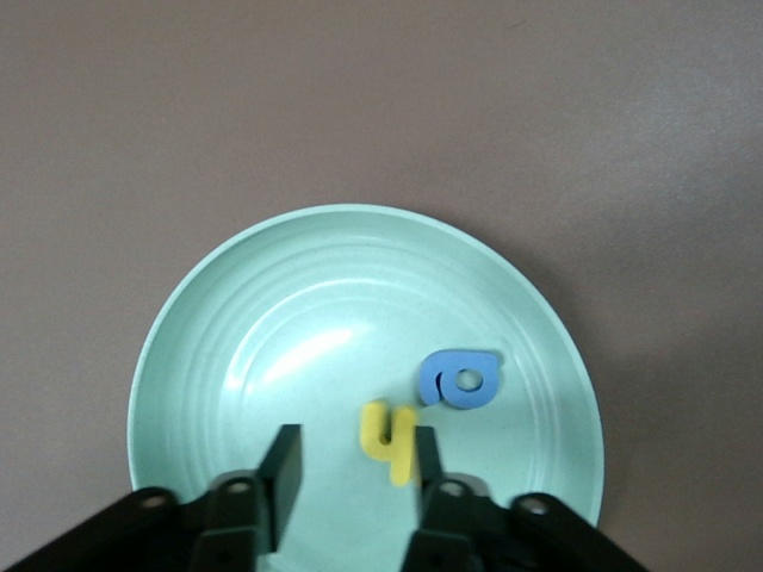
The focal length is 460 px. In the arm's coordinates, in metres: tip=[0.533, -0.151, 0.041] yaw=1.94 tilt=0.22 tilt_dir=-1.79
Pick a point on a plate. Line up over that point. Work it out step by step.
Plate: at (314, 316)
Going straight down, the gripper lands at: (375, 439)
Error right in the image ≈ -0.030 m
Error up in the image ≈ 0.053 m
Image right, in the arm's axes = (cos(yaw), sin(yaw)) = (cos(1.94), sin(1.94)) = (-0.361, 0.933)
Image up, in the arm's axes = (-sin(yaw), cos(yaw)) = (-0.933, -0.361)
Move = error right × image right + error up × image up = -0.030 × (-0.361, 0.933) + 0.053 × (-0.933, -0.361) = (-0.039, -0.047) m
Target = tip + move = (0.533, -0.151) + (-0.039, -0.047) = (0.494, -0.198) m
Length of the move = √((-0.039)² + (-0.047)²) = 0.061 m
Lined up before moving (within 0.02 m)? 0.061 ≥ 0.02, so no
